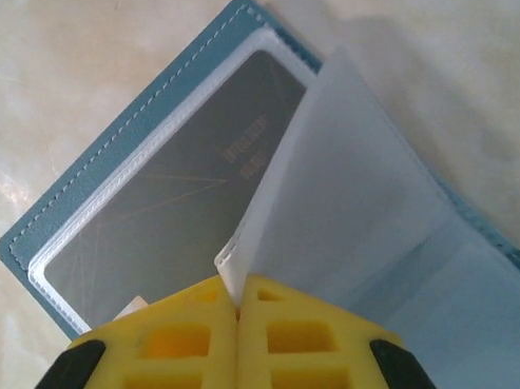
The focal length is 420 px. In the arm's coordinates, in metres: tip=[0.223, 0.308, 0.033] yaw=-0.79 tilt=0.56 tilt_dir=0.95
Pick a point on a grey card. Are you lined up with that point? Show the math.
Grey card: pixel (170, 199)
Where the gripper would land: (243, 273)
Error right in the image: about -0.020 m
Error up in the image: about 0.021 m
Image right, in the arm's axes = (cos(yaw), sin(yaw)) = (cos(-0.79), sin(-0.79)) = (0.704, -0.710)
Image up, in the arm's axes = (-sin(yaw), cos(yaw)) = (0.710, 0.704)
Move = error right * image right + error up * image up = -0.020 * (0.704, -0.710) + 0.021 * (0.710, 0.704) = (0.001, 0.029) m
New position = tip + move = (0.223, 0.308) + (0.001, 0.029) = (0.224, 0.337) m
Distance to move = sqrt(0.001^2 + 0.029^2) = 0.029 m
Lined up (within 0.02 m)? 0.029 >= 0.02, so no
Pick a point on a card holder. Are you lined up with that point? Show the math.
Card holder: pixel (122, 141)
Where the gripper would land: (243, 273)
Error right in the image: about -0.035 m
Error up in the image: about 0.037 m
Image right, in the arm's axes = (cos(yaw), sin(yaw)) = (cos(-0.79), sin(-0.79)) = (0.704, -0.710)
Image up, in the arm's axes = (-sin(yaw), cos(yaw)) = (0.710, 0.704)
Move = error right * image right + error up * image up = -0.035 * (0.704, -0.710) + 0.037 * (0.710, 0.704) = (0.002, 0.051) m
New position = tip + move = (0.223, 0.308) + (0.002, 0.051) = (0.225, 0.359) m
Distance to move = sqrt(0.002^2 + 0.051^2) = 0.051 m
Lined up (within 0.02 m)? 0.051 >= 0.02, so no
